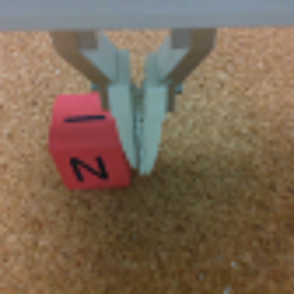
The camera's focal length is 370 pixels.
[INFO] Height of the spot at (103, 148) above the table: 3.5 cm
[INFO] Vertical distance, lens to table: 16.7 cm
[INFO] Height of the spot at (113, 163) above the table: 2.7 cm
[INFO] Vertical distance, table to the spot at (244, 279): 0.0 cm
